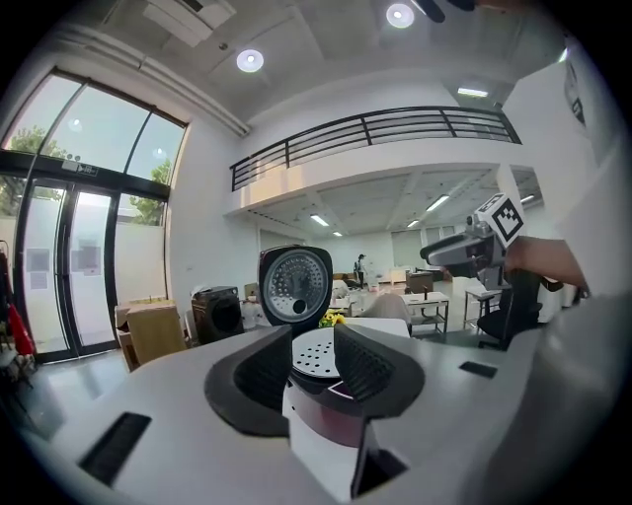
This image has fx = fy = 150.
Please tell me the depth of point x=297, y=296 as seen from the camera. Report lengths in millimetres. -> Approximately 467 mm.
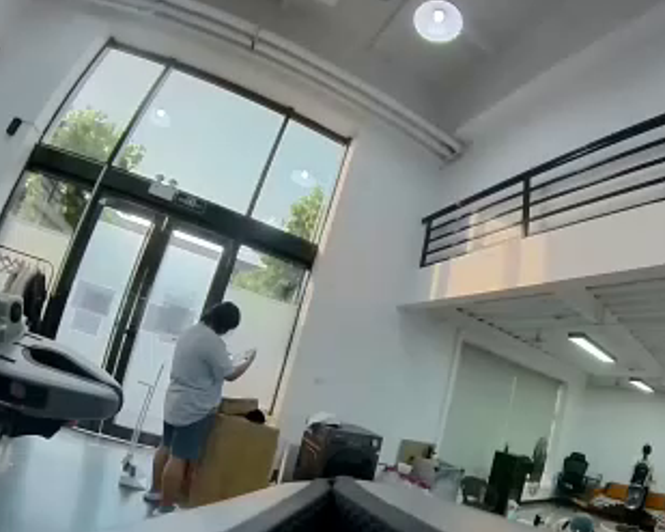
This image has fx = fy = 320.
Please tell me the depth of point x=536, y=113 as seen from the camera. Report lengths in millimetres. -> Approximately 3308 mm.
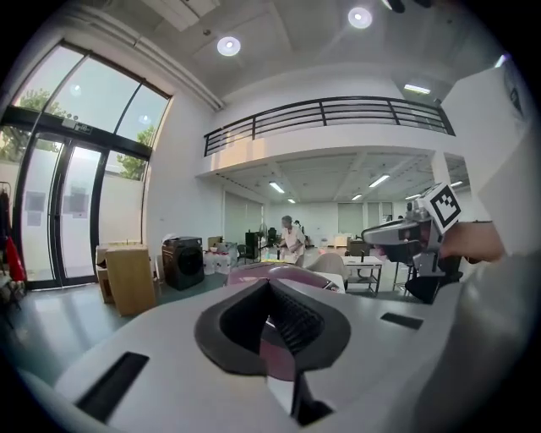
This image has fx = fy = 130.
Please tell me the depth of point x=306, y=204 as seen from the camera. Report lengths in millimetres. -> Approximately 5944 mm.
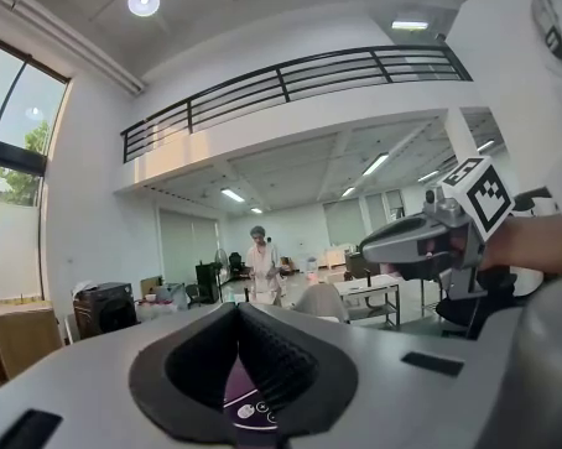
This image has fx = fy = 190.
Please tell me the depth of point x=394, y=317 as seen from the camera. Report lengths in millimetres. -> Approximately 2270 mm.
